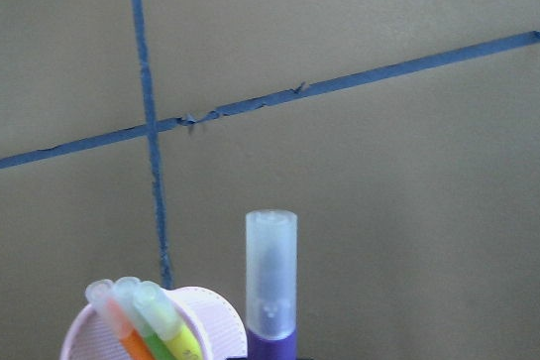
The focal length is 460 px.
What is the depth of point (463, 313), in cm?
30.0
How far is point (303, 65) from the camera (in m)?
0.377
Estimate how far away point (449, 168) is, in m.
0.327
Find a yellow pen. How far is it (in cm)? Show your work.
Location: (152, 302)
Edge pixels: (161, 338), (183, 322)
Size in pixels = √((183 - 161)² + (338 - 322)²) = 27 px
Physical size ≈ 1.5 cm
Depth = focal length · physical size / size in pixels = 460 · 1.5 / 27 = 25.6 cm
